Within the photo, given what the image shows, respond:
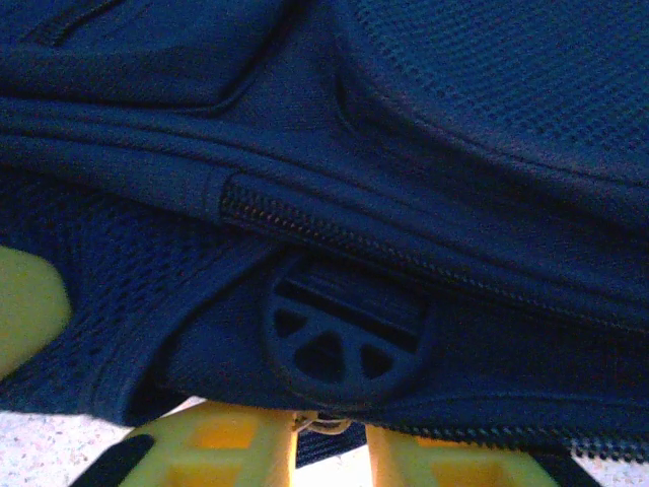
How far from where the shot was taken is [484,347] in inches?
2.72

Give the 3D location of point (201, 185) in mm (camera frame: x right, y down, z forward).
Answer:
(-24, -12, 77)

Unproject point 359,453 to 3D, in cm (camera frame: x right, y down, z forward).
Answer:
(1.4, 8.5, 16.4)

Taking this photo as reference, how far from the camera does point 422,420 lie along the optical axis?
6.3 cm

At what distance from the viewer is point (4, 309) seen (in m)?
0.063

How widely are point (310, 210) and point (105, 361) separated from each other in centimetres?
4.6

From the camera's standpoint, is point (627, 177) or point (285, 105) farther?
point (285, 105)

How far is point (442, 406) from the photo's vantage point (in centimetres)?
6.3

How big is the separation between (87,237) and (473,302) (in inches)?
3.04

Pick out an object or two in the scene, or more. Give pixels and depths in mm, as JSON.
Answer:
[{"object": "zip", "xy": [406, 259], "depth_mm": 71}]

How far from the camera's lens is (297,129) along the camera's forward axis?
3.24 inches

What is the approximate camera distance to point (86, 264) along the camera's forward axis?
0.079 meters

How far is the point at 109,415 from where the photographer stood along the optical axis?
7.0cm

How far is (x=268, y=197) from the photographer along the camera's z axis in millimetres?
76

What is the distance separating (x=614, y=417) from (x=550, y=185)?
1.47 inches
